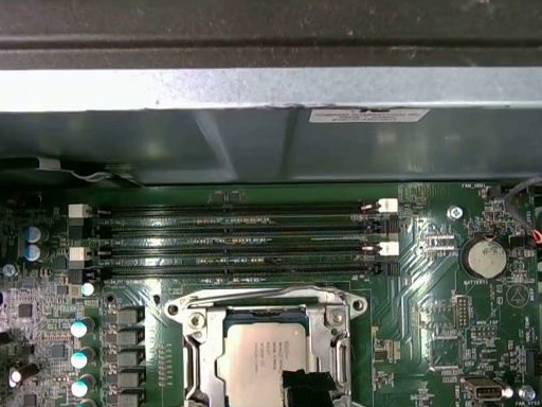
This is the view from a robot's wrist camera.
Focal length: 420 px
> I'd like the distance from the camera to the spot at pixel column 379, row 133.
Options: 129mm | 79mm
129mm
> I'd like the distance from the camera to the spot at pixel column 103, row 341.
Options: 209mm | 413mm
209mm
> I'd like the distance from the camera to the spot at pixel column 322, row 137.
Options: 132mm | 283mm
132mm
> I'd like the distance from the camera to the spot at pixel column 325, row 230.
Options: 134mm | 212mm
212mm
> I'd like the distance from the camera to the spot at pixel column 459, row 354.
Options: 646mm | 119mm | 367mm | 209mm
209mm
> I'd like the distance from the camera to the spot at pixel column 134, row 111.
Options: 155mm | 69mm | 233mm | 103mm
69mm
